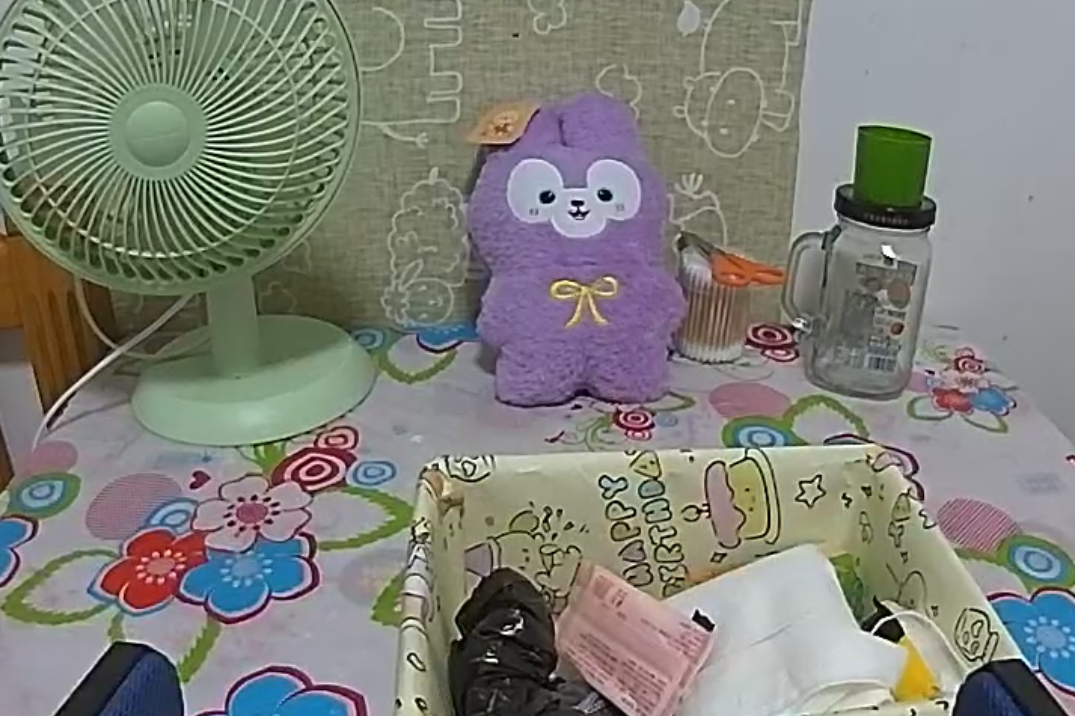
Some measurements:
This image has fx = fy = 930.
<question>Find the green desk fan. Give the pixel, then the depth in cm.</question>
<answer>[175, 165], 44 cm</answer>
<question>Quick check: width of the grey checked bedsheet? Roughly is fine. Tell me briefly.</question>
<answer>I can't find the grey checked bedsheet in this picture.</answer>
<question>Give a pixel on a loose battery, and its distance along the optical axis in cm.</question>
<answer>No loose battery in view, so I can't say.</answer>
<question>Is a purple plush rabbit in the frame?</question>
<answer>Yes.</answer>
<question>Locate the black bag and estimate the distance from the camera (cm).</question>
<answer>[502, 654], 30 cm</answer>
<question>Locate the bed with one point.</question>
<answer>I can't spot any bed.</answer>
